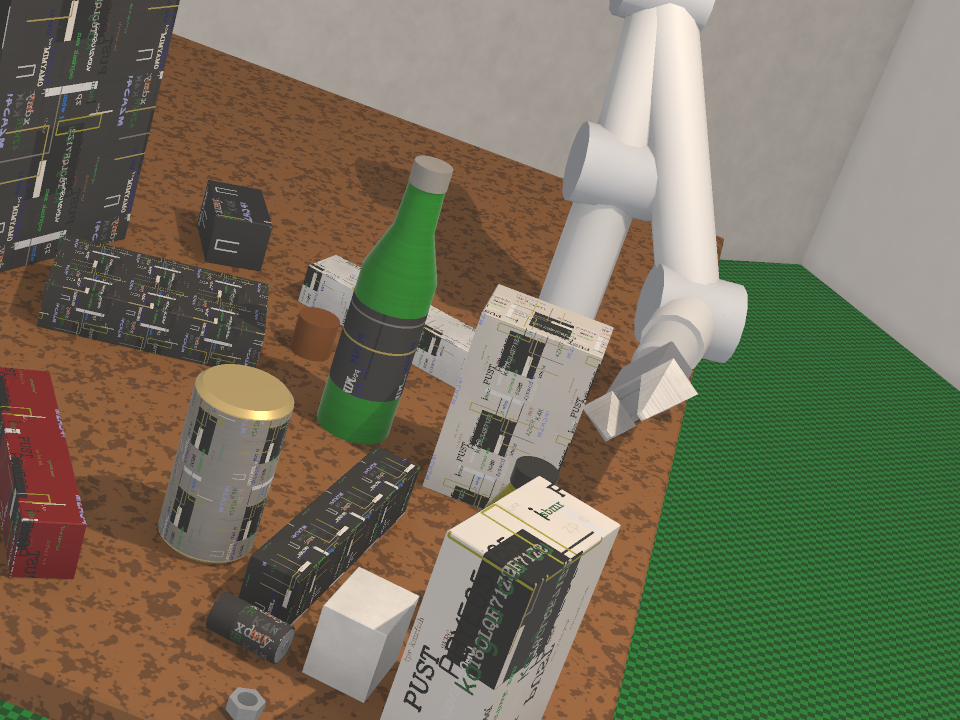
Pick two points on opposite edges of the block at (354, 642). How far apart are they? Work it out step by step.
Physical size ≈ 7.4 cm
Edges: (333, 686), (386, 580)
Size in the image = √((386 − 333)² + (686 − 580)²) = 119 px
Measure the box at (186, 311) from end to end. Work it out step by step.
Physical size ≈ 17.5 cm
Edges: (47, 279), (264, 330)
Size in the image = √((264 − 47)² + (330 − 279)²) = 223 px
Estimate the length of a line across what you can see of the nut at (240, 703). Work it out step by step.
Physical size ≈ 2.2 cm
Edges: (227, 702), (263, 707)
Size in the image = √((263 − 227)² + (707 − 702)²) = 36 px
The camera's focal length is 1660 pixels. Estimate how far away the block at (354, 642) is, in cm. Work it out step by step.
Distance = focal length × physical size / size in the image = 1660 × 7.4 / 119 = 103.2 cm
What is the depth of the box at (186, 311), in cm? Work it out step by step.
Distance = focal length × physical size / size in the image = 1660 × 17.5 / 223 = 130.3 cm
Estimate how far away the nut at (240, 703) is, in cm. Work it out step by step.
Distance = focal length × physical size / size in the image = 1660 × 2.2 / 36 = 101.4 cm
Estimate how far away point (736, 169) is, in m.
4.601
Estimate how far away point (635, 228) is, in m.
1.938
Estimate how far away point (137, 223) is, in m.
1.541
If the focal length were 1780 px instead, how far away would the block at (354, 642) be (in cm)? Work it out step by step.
Distance = focal length × physical size / size in the image = 1780 × 7.4 / 119 = 110.7 cm
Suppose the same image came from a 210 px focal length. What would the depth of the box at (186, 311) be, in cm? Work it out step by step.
Distance = focal length × physical size / size in the image = 210 × 17.5 / 223 = 16.5 cm
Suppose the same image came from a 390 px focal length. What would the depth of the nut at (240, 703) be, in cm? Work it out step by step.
Distance = focal length × physical size / size in the image = 390 × 2.2 / 36 = 23.8 cm
